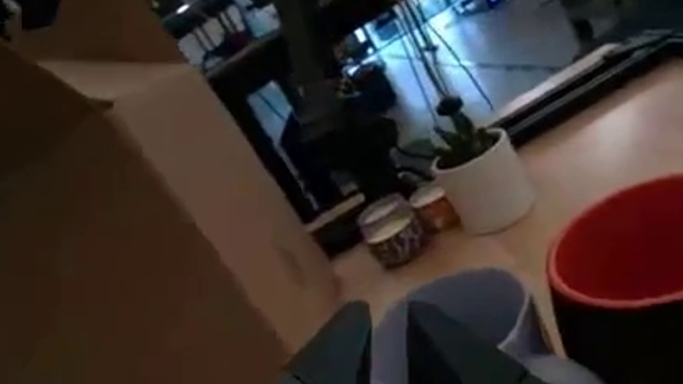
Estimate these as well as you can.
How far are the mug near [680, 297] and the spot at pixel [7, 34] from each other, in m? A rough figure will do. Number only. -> 0.44
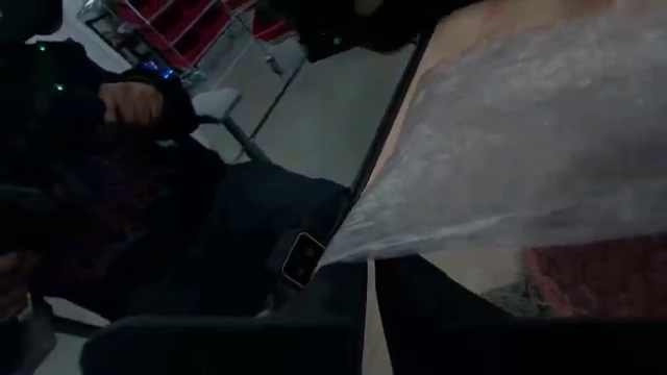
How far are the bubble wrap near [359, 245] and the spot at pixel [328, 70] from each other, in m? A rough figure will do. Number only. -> 2.24
